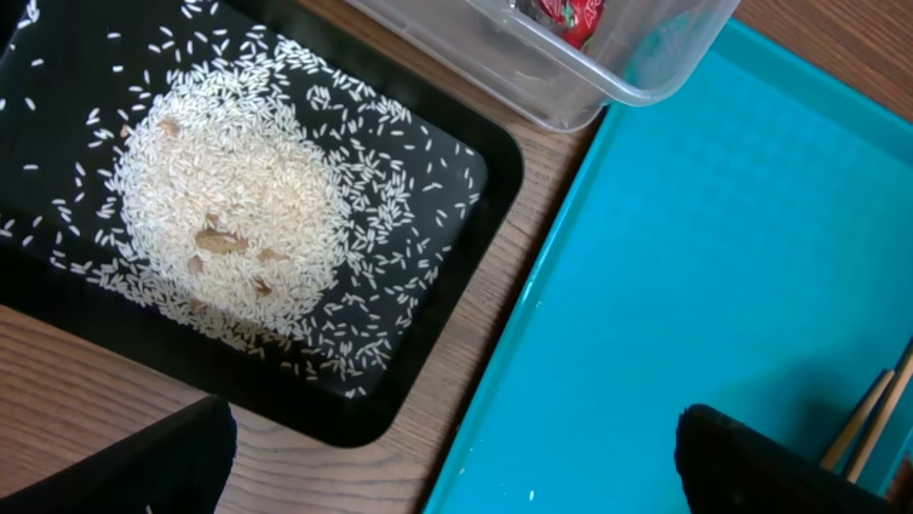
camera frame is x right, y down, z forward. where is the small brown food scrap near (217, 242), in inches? (-5.2, -0.4, 9.9)
